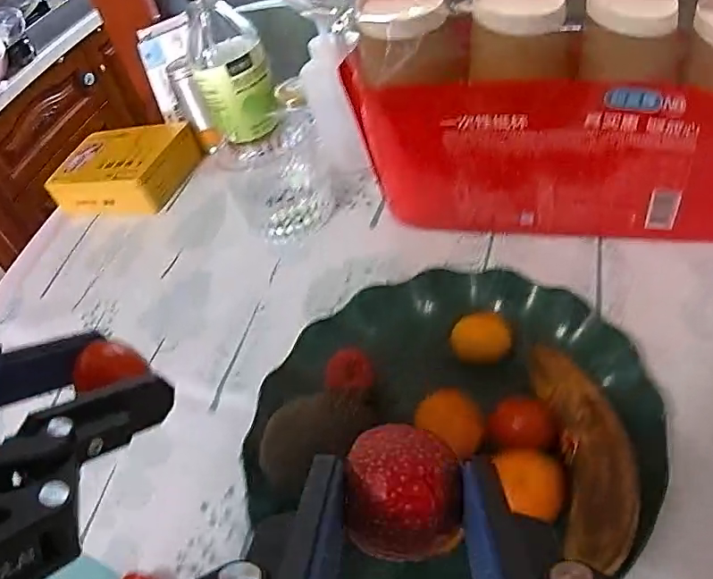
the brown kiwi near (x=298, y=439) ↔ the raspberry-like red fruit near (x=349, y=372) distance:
6.6 centimeters
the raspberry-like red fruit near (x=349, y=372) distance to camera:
32.4 centimeters
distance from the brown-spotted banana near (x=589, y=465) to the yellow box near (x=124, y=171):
51.3 centimeters
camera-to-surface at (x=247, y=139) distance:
54.7 centimeters
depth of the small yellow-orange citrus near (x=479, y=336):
32.0 centimeters
